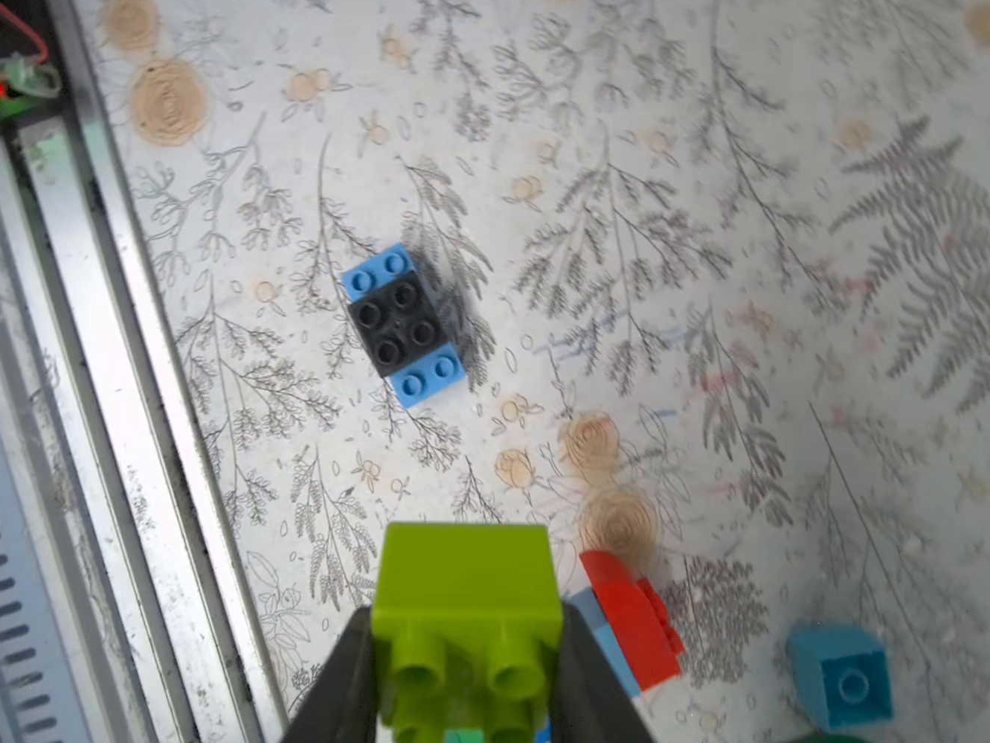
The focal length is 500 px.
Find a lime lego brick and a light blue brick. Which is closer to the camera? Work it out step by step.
Lime lego brick: at (468, 602), depth ≈ 8.5 cm
Light blue brick: at (840, 661), depth ≈ 22.5 cm
Compare the depths: 8.5 < 22.5
Closer: lime lego brick
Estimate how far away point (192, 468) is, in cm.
24.3
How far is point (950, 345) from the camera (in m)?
0.244
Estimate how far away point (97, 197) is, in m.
0.249
